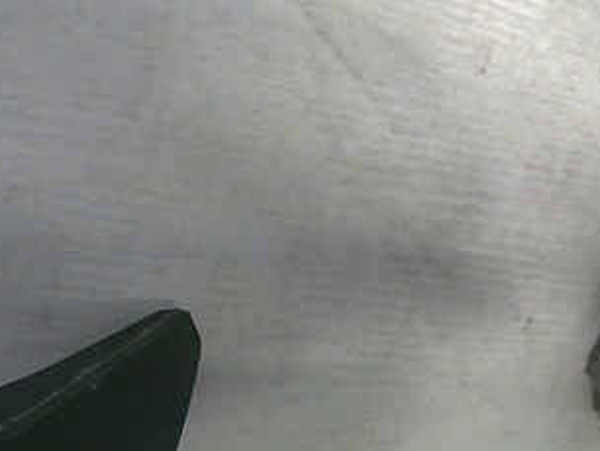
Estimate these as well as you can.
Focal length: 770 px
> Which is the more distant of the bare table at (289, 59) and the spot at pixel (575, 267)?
The spot at pixel (575, 267)
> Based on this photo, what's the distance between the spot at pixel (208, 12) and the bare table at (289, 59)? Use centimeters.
1.7 cm
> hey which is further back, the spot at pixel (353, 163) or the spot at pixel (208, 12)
The spot at pixel (353, 163)
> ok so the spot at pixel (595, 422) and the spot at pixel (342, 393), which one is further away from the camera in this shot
The spot at pixel (595, 422)
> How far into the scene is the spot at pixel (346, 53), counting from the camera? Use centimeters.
15.1 cm
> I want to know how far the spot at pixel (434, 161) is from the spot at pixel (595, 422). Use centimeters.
11.3 cm
